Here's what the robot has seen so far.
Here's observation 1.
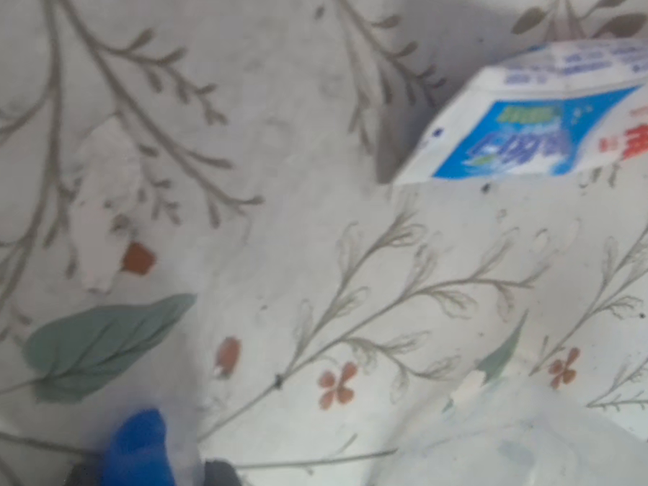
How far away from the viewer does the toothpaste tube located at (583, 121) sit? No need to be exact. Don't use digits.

eleven centimetres

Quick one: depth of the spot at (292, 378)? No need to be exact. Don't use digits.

eleven centimetres

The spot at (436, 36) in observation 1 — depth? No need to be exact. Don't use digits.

ten centimetres

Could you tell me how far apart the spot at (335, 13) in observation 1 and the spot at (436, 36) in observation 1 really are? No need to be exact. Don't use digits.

two centimetres

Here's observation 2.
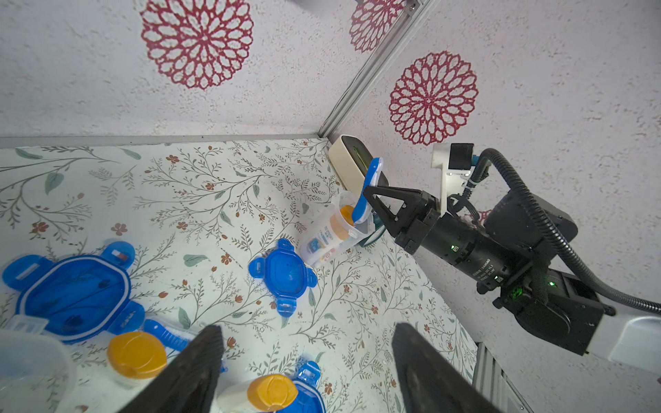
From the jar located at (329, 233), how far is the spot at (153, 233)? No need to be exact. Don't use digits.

twenty-six centimetres

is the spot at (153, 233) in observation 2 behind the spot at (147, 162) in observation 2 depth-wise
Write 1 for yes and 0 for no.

0

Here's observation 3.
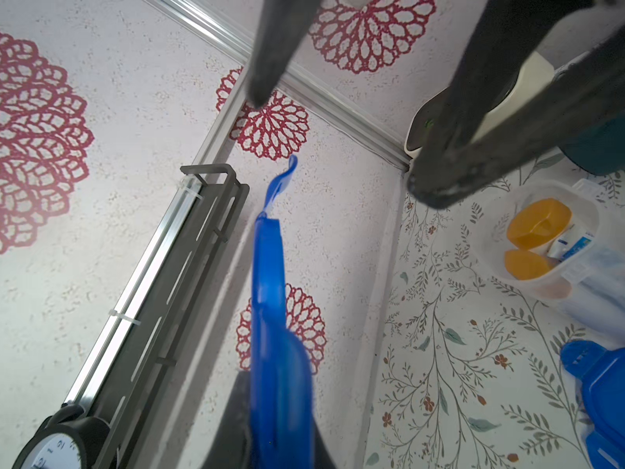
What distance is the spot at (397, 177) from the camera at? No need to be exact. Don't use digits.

sixty-eight centimetres

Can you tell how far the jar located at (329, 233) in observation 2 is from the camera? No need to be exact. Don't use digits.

thirty-nine centimetres

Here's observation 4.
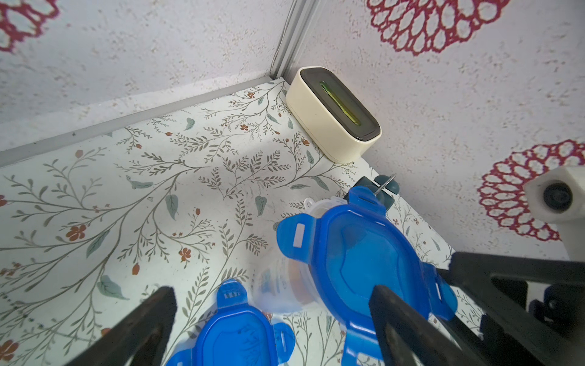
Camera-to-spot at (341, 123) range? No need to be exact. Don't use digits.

thirty-eight centimetres

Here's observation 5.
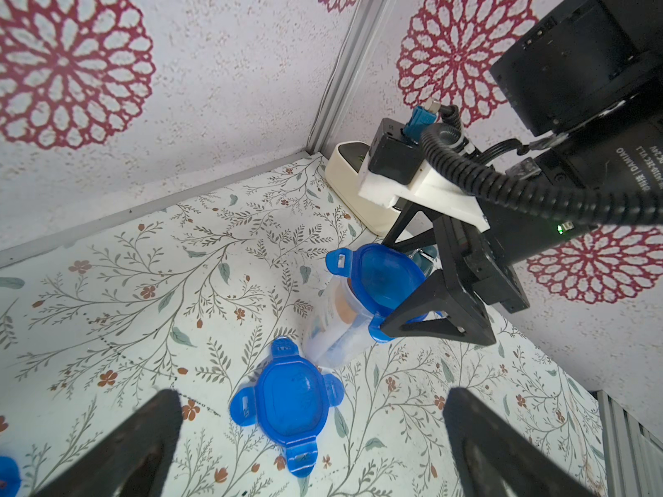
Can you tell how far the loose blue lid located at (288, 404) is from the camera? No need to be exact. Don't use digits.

thirty centimetres

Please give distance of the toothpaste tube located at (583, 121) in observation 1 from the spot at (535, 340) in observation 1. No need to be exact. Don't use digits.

seven centimetres

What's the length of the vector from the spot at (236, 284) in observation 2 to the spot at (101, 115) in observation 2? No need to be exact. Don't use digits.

thirty-two centimetres

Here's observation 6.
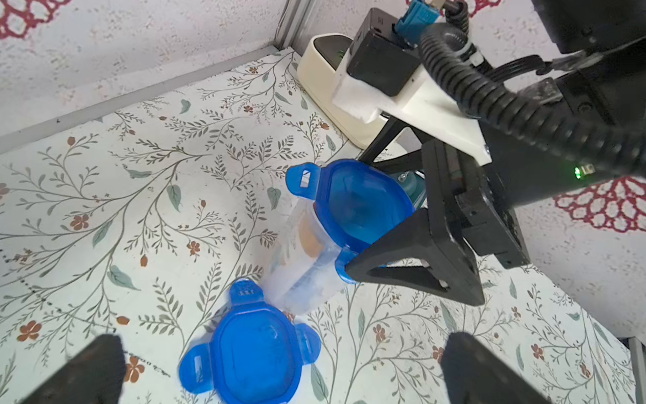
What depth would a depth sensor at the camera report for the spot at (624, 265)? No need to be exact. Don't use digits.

fifty-seven centimetres

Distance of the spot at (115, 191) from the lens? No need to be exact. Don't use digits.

thirty-three centimetres

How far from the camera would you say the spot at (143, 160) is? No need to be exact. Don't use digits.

thirty-six centimetres

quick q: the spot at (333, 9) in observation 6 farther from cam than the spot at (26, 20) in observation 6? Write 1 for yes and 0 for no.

1

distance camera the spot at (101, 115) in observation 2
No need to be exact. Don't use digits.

thirty-five centimetres

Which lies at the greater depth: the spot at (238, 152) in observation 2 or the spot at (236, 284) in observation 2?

the spot at (238, 152) in observation 2

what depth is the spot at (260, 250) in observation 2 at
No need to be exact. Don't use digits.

forty centimetres

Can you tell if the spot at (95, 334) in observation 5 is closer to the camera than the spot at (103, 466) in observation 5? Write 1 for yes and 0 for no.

0

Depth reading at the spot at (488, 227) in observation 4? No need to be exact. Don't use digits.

forty centimetres

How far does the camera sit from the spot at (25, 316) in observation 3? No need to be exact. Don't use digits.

twenty-eight centimetres

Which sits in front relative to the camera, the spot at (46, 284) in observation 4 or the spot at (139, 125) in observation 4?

the spot at (46, 284) in observation 4

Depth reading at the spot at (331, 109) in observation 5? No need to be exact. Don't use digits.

sixty-two centimetres

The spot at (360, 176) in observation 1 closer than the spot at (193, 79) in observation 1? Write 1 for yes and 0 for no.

0

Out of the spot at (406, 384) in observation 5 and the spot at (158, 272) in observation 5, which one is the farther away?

the spot at (406, 384) in observation 5

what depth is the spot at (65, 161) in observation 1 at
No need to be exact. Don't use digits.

seven centimetres

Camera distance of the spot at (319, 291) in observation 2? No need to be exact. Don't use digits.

forty-two centimetres

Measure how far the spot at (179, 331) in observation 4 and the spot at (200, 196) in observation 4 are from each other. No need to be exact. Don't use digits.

fourteen centimetres

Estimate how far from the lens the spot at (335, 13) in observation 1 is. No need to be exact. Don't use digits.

nine centimetres

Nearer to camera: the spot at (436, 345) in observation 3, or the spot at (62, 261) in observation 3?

the spot at (62, 261) in observation 3

